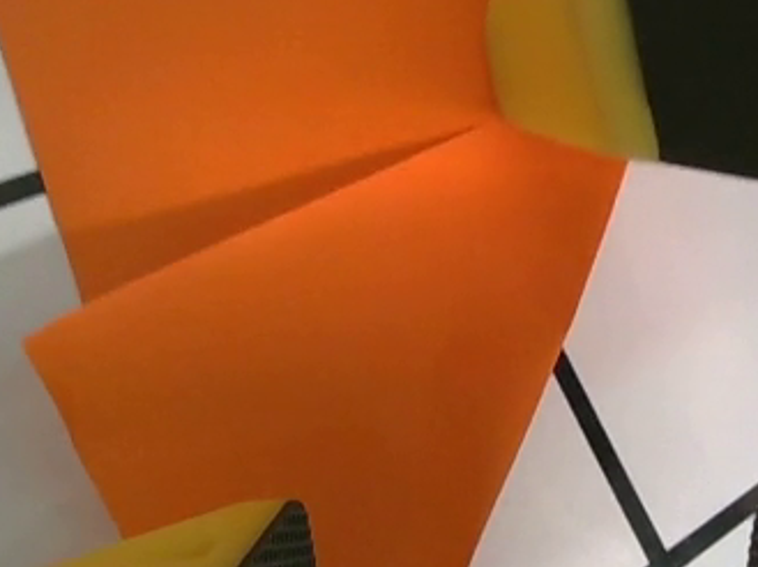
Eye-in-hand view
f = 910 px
| the orange paper located at [351, 356] distance from fingertips | 2.4 inches |
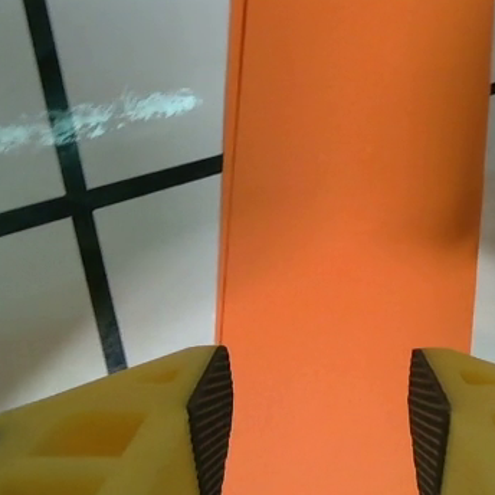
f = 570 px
| the orange paper located at [361, 32] distance from fingertips | 3.5 inches |
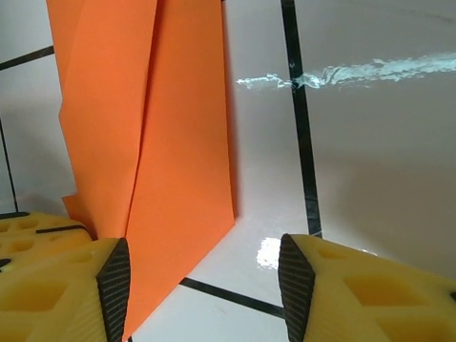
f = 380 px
| the paper located at [144, 126] distance from fingertips | 2.5 inches |
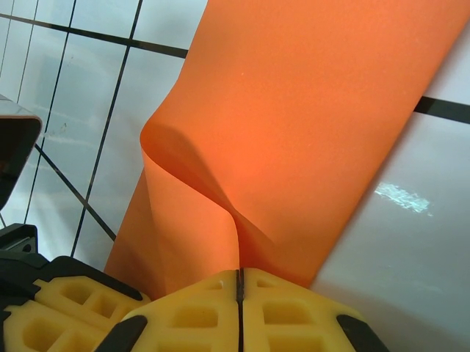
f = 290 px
| the orange paper located at [294, 95] distance from fingertips | 2.5 inches |
